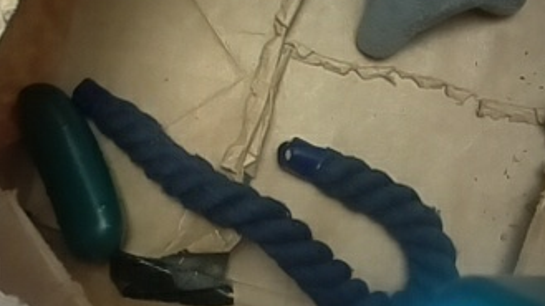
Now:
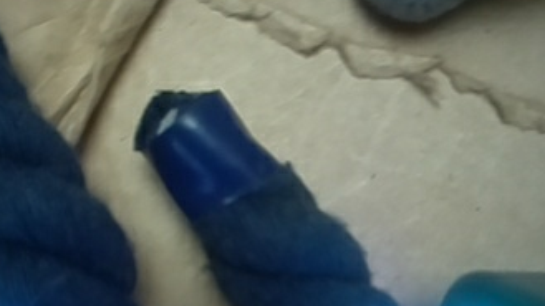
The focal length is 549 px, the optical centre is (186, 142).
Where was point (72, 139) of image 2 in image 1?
[265, 124]
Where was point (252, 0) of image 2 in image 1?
[319, 58]
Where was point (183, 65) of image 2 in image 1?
[298, 88]
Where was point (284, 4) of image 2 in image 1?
[331, 56]
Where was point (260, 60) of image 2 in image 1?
[327, 80]
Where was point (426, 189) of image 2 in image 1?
[394, 116]
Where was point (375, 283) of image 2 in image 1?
[381, 152]
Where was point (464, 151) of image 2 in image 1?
[406, 100]
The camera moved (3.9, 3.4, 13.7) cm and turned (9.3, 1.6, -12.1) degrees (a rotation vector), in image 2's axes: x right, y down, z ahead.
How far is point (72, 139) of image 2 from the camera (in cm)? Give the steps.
In image 1: (265, 124)
Lens distortion: small
Corrected for the turn = (265, 124) rotated by (-9.3, -1.6, 12.1) degrees = (243, 228)
Disparity in x = 243 - 72 = 171 px
Pixels from centre = 243 - 186 = 57 px
Depth = (focal length × move right - pixels from centre × move ahead) / disparity = (549 × 3.9 - 57 × 13.7) / 171 = (2141.1 - 780.9) / 171 = 1360.2 / 171 = 8.0 cm
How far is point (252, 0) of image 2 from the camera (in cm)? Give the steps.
In image 1: (319, 58)
Lens distortion: small
Corrected for the turn = (319, 58) rotated by (-9.3, -1.6, 12.1) degrees = (307, 175)
Disparity in y = 175 - 0 = 175 px
Pixels from centre = 175 - 142 = 33 px
Depth = (focal length × move down - pixels from centre × move ahead) / disparity = (549 × 3.4 - 33 × 13.7) / 175 = (1866.6 - 452.1) / 175 = 1414.5 / 175 = 8.1 cm
